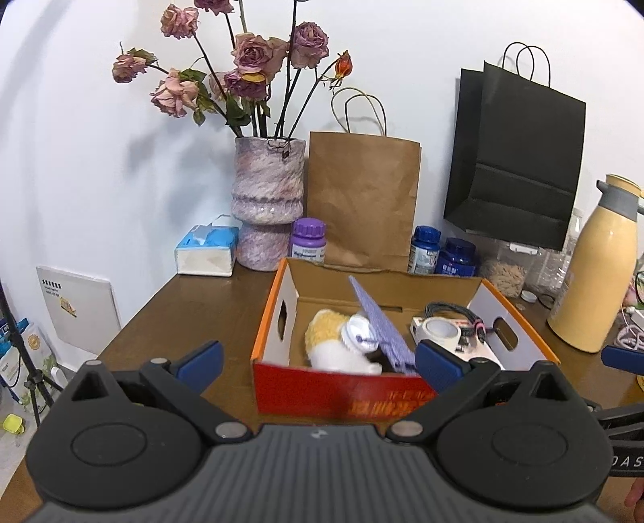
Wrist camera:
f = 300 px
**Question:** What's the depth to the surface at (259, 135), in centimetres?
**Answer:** approx. 45.5 centimetres

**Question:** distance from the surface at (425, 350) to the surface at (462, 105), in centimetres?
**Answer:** approx. 54.3 centimetres

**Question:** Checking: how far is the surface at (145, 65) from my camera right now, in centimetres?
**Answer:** approx. 36.0 centimetres

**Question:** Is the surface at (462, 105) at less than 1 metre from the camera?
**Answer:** yes

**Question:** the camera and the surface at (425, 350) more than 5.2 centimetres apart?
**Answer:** yes

